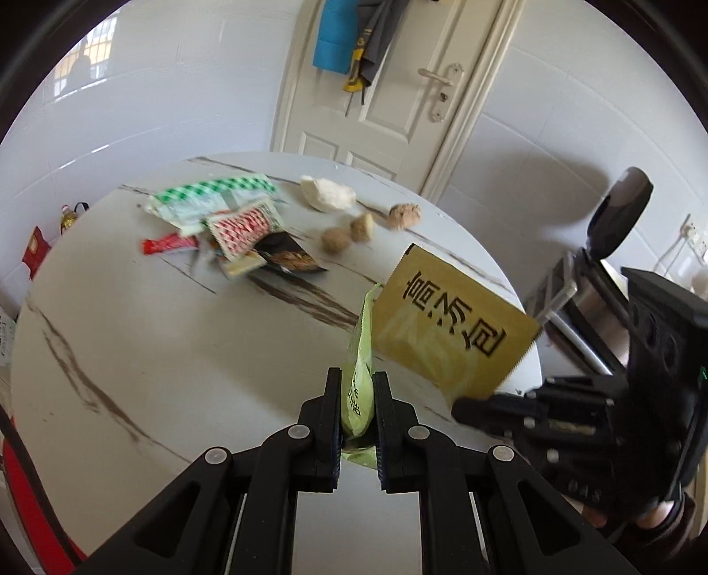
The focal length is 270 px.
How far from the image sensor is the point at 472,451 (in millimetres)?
73

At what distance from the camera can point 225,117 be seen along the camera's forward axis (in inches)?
39.50

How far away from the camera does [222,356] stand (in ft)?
0.586

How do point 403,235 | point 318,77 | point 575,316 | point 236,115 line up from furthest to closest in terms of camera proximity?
point 236,115
point 318,77
point 575,316
point 403,235

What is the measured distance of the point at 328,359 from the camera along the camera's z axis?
202 millimetres

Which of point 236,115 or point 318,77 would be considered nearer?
point 318,77

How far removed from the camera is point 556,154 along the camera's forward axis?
1.912 ft

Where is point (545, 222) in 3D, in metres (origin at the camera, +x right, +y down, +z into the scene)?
(0.620, -0.282, 0.722)

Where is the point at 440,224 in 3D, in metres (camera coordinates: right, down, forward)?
(0.127, -0.126, 0.388)

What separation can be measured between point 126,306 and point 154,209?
84 mm

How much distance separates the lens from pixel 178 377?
0.158 meters

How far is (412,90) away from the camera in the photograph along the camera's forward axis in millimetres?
766

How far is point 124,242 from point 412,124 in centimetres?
99.2

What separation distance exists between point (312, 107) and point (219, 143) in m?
0.495

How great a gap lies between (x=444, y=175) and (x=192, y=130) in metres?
1.125

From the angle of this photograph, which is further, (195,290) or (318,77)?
(318,77)

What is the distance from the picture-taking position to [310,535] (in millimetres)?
120

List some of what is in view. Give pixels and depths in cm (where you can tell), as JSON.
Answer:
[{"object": "red-white packet", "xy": [241, 226], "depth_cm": 20.0}, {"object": "green-checked wrapper", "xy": [208, 199], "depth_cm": 19.4}, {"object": "round marble table", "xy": [132, 336], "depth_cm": 16.2}, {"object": "dark packet", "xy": [287, 259], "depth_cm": 22.1}, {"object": "light green packet", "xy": [360, 354], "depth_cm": 11.3}, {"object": "red stool", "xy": [26, 496]}]
